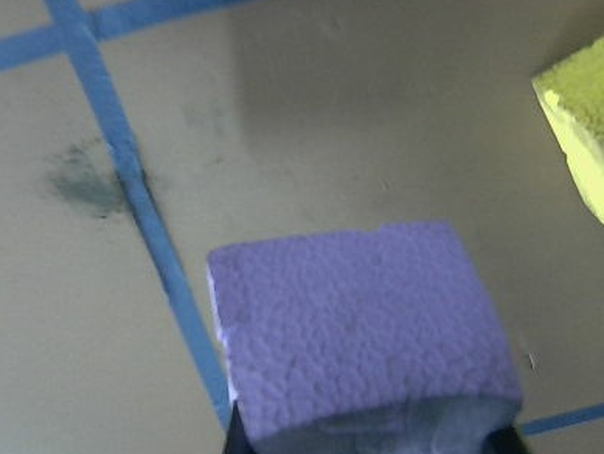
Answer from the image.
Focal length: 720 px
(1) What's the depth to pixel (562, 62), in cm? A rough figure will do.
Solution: 25
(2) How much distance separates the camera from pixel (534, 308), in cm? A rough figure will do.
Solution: 31
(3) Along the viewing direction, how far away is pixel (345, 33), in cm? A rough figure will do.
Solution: 24
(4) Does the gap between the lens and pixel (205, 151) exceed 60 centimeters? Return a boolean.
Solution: false
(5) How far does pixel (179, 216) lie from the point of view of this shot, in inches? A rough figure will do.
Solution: 11
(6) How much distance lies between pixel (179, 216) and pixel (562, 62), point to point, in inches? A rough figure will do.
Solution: 6
